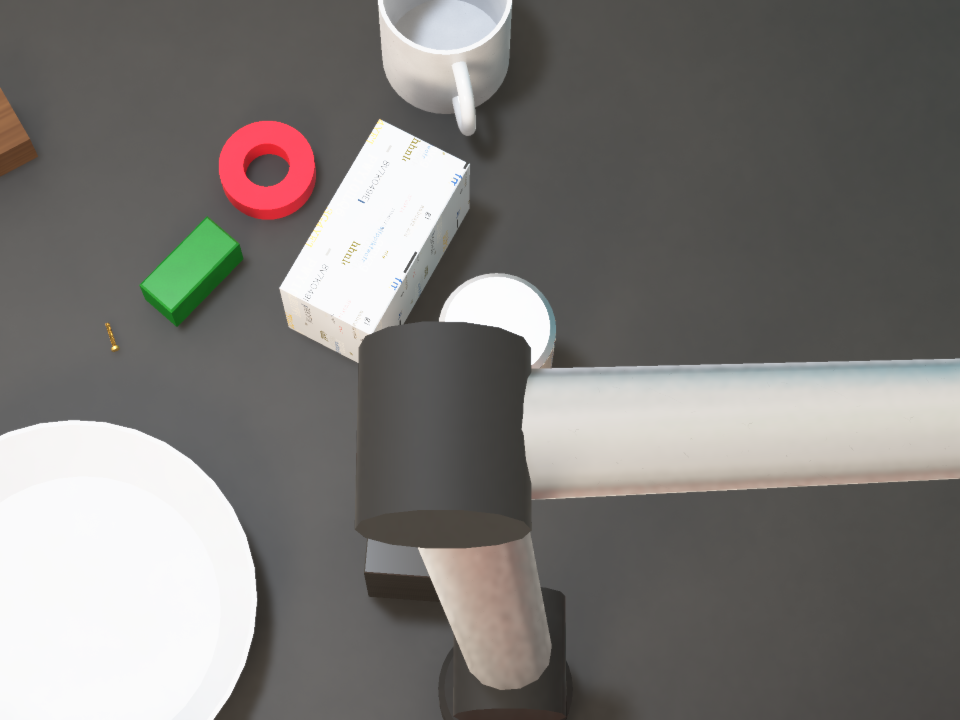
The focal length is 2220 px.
> Can I get the width of the block at <191, 271> in m?
Around 0.04 m
> What is the maximum extent of the block at <191, 271> in m?
Around 0.07 m
> the roll of tape, width
(Unit: m)
Around 0.07 m
> Give me a length estimate for the box at <376, 241>. (Unit: m)
Around 0.15 m
> From this vantage point, how far off is the roll of tape in m?
Around 1.52 m
